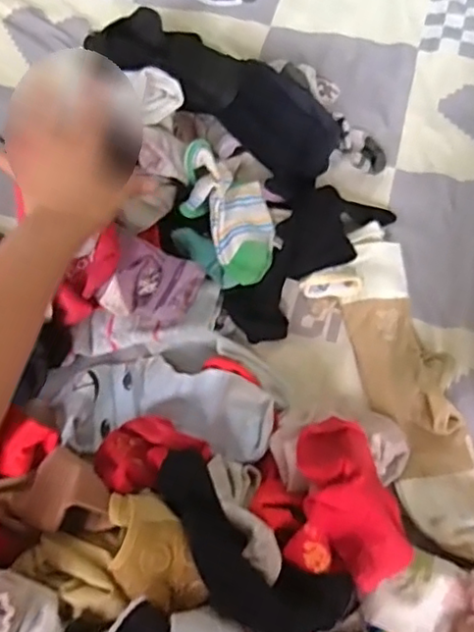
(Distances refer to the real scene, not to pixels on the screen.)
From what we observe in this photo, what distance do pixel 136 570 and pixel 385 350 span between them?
0.283 meters

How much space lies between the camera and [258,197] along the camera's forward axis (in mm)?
597

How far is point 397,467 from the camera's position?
515 millimetres

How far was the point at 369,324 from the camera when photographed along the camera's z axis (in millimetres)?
578

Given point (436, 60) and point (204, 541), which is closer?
point (204, 541)

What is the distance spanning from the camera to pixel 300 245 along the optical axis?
0.571 m

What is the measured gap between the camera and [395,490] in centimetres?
51.3

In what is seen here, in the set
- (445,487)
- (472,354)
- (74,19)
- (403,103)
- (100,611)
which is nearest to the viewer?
(100,611)

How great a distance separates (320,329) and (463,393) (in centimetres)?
14.2

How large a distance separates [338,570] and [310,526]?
0.038m

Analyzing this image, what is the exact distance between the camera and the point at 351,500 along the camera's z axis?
0.441 meters

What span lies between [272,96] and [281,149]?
0.183 ft

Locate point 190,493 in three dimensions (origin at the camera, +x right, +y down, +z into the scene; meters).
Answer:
(-0.034, 0.131, 0.463)

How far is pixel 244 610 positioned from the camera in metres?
0.441

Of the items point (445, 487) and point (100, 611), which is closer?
point (100, 611)

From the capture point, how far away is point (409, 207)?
65.3cm

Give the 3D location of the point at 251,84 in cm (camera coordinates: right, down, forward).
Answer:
(1.6, -24.3, 62.3)

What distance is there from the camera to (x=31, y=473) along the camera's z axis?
517 mm

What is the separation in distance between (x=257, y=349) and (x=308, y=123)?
0.774 feet

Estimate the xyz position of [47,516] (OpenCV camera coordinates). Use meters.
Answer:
(-0.146, 0.154, 0.481)

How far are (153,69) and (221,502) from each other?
1.365ft

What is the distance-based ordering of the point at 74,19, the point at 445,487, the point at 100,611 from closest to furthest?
the point at 100,611
the point at 445,487
the point at 74,19

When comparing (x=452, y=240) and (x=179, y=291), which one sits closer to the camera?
(x=179, y=291)
